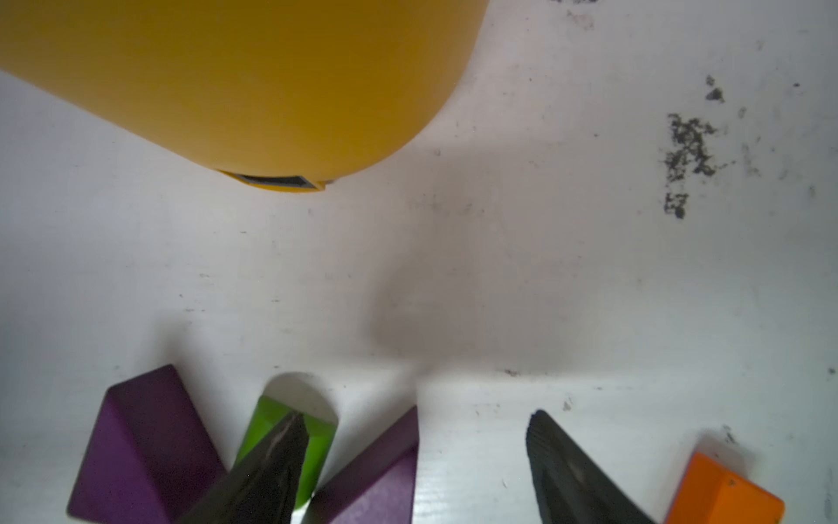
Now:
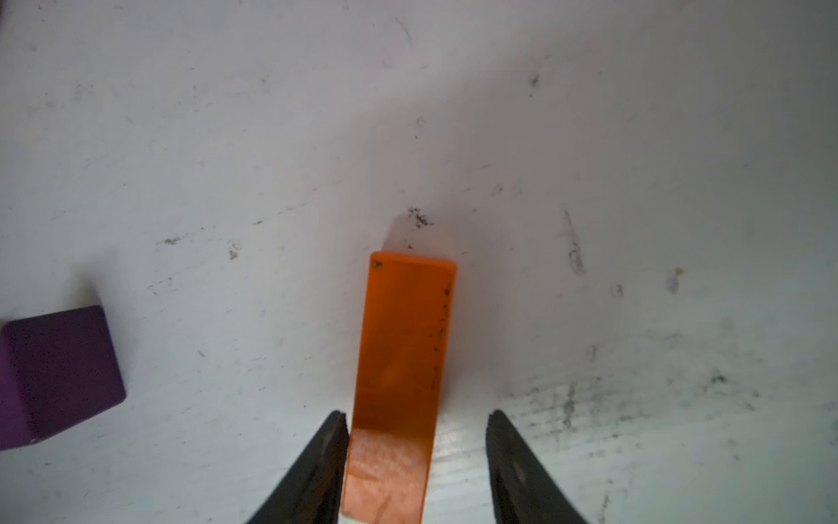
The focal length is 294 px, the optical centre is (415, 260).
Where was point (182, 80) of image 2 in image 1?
[568, 243]
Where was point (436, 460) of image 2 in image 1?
out of view
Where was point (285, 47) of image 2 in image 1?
[664, 260]
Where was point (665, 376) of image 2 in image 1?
out of view
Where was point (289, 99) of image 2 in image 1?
[655, 301]
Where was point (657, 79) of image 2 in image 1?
out of view
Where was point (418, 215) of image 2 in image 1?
[729, 433]
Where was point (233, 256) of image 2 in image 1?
[566, 407]
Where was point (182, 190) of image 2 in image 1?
[537, 332]
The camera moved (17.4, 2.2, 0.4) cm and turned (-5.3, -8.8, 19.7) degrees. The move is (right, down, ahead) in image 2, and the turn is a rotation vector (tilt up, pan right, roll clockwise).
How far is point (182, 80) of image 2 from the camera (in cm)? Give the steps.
Match in image 1: (568, 243)
Lens distortion: small, but non-square pixels can throw off triangulation
Depth ≈ 11.7 cm
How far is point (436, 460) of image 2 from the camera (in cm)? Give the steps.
Match in image 1: out of view, so can't triangulate
Depth ≈ 11.5 cm
